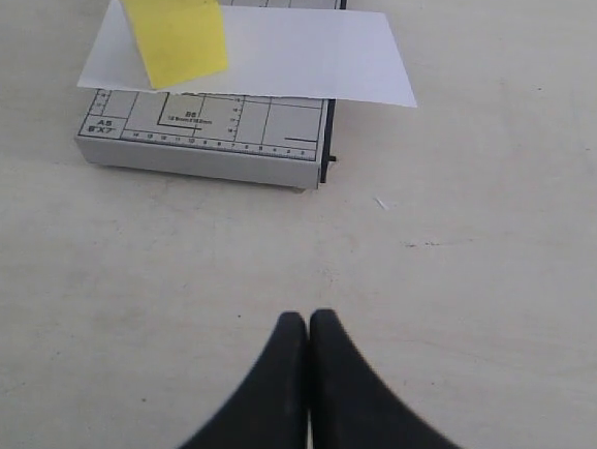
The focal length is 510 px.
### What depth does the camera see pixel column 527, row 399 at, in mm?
Close to 314 mm.

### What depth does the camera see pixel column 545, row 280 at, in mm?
Close to 353 mm.

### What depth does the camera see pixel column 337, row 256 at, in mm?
Close to 363 mm.

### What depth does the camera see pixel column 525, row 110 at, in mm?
Close to 433 mm.

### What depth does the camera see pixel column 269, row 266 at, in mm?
Close to 358 mm.

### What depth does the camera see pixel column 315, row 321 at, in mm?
Close to 111 mm.

